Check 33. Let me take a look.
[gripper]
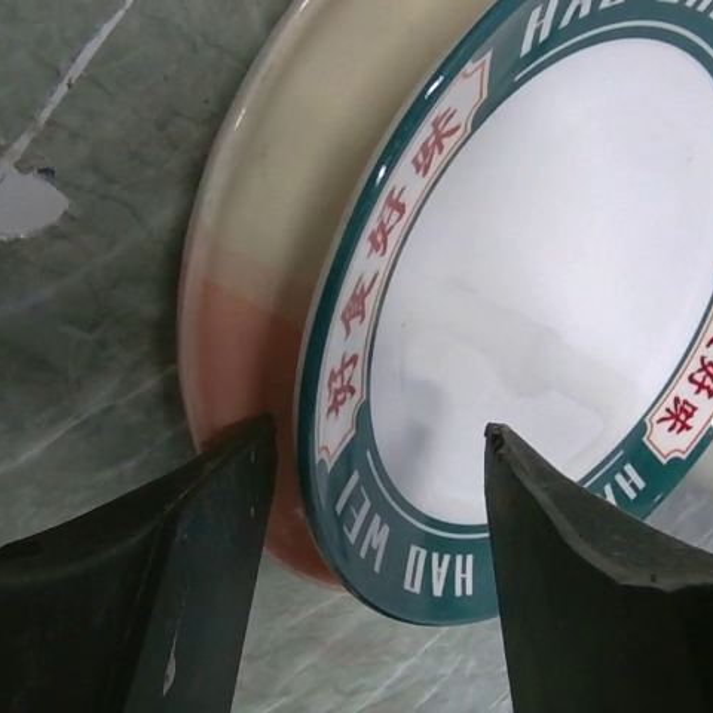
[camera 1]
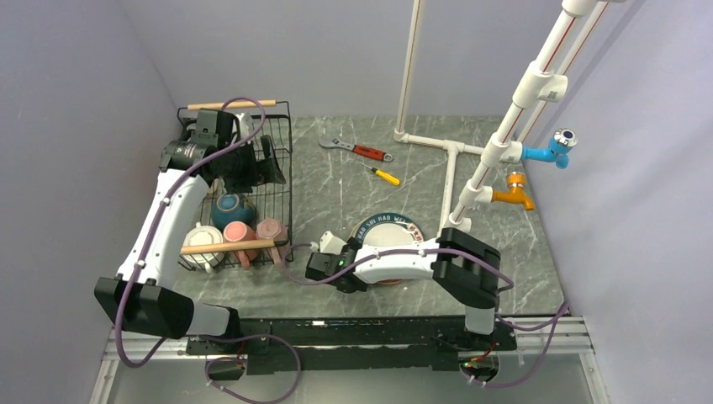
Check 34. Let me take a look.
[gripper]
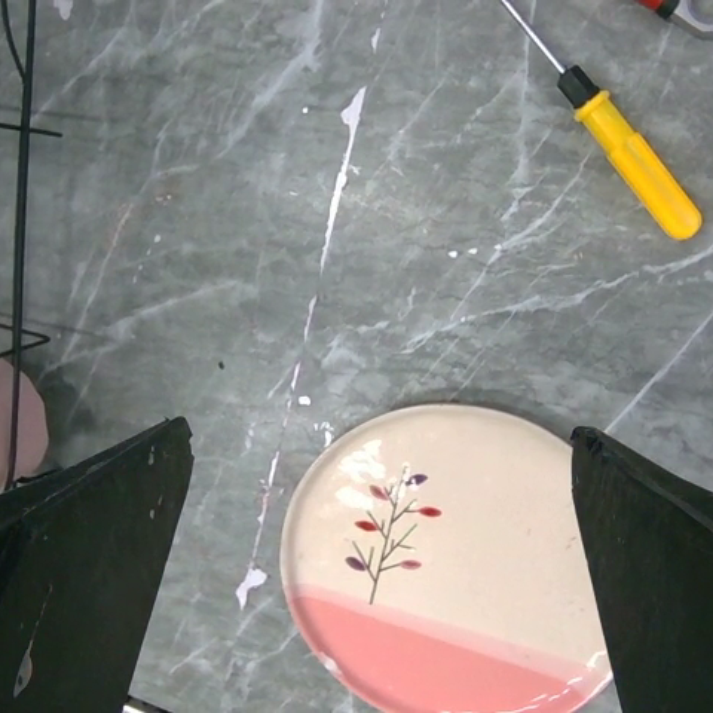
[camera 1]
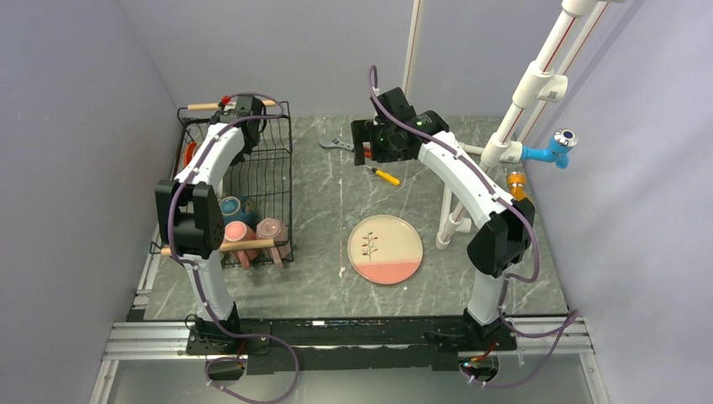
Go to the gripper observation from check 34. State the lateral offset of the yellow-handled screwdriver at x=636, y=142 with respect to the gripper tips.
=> right by 5 inches
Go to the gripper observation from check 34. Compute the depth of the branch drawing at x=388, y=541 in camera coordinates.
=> 15 inches
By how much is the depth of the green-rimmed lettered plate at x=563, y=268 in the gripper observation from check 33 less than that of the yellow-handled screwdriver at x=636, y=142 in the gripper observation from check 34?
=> 5 inches
